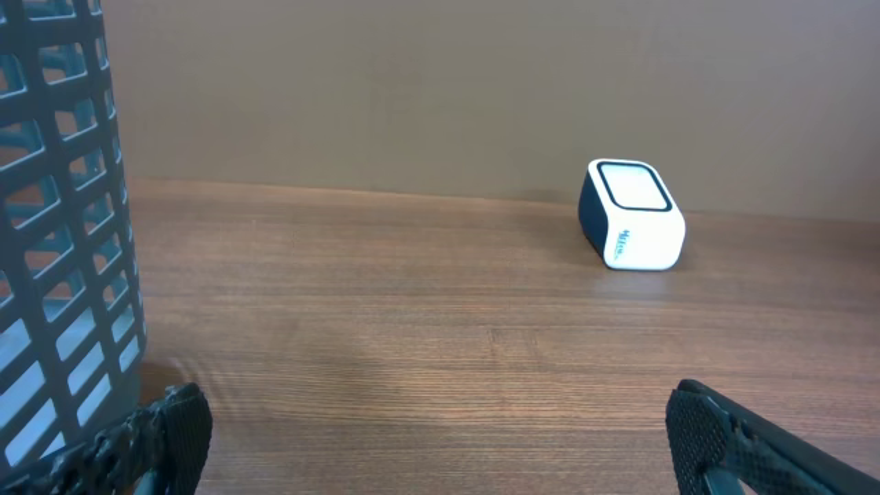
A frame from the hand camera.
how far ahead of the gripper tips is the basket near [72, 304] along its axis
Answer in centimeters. The basket near [72, 304] lies ahead of the gripper tips, along the gripper axis, by 9.8 cm.
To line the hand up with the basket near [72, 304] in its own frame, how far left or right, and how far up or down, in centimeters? The in-plane displacement from the gripper axis to the basket near [72, 304] amounts to 16.8 cm left and 3.9 cm down.
